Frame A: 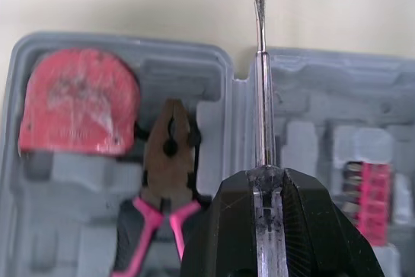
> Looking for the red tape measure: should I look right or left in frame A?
left
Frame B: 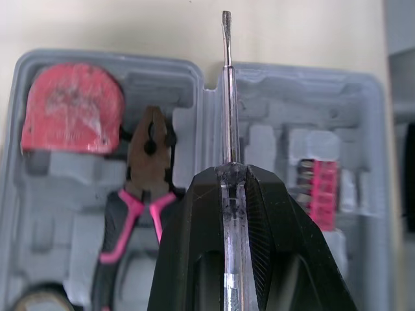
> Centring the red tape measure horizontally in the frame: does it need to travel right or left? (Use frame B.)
right
